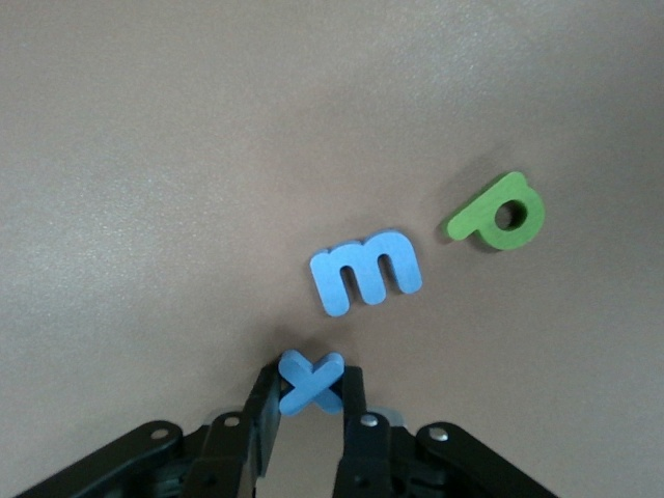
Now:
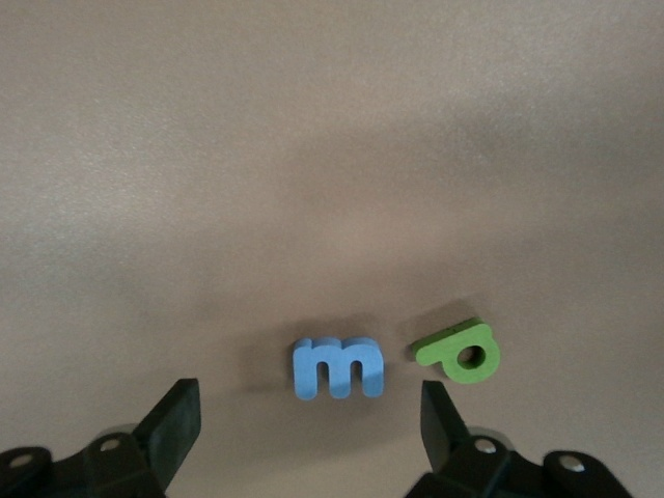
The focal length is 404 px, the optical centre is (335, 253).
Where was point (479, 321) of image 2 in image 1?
[508, 171]
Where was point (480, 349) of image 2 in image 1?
[519, 202]
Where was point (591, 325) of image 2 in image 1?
[640, 143]
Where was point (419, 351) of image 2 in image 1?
[449, 224]
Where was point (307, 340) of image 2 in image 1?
[323, 250]
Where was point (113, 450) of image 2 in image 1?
on the gripper
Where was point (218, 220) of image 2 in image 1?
[190, 144]
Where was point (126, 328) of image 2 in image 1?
[129, 293]
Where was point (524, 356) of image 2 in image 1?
[571, 202]
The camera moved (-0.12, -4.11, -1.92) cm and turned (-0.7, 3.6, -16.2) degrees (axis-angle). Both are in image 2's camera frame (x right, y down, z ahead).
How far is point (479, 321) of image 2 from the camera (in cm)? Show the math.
In image 1: (508, 171)
Lens distortion: small
Without the rotation = (508, 171) rotated by (0.7, -3.6, 16.2) degrees = (495, 215)
Parallax in y = 215 - 321 = -106 px
Pixels from centre = 215 - 253 = -38 px
Depth = (focal length · move down - pixels from centre · move ahead) / parallax = (404 · (-4.11) - (-38) · (-1.92)) / (-106) = (-1660.44 - 72.96) / (-106) = -1733.4 / (-106) = 16.4 cm
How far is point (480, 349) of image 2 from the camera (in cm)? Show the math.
In image 1: (519, 202)
Lens distortion: small
Without the rotation = (519, 202) rotated by (0.7, -3.6, 16.2) degrees = (497, 247)
Parallax in y = 247 - 349 = -102 px
Pixels from centre = 247 - 253 = -6 px
Depth = (focal length · move down - pixels from centre · move ahead) / parallax = (404 · (-4.11) - (-6) · (-1.92)) / (-102) = (-1660.44 - 11.52) / (-102) = -1671.96 / (-102) = 16.4 cm
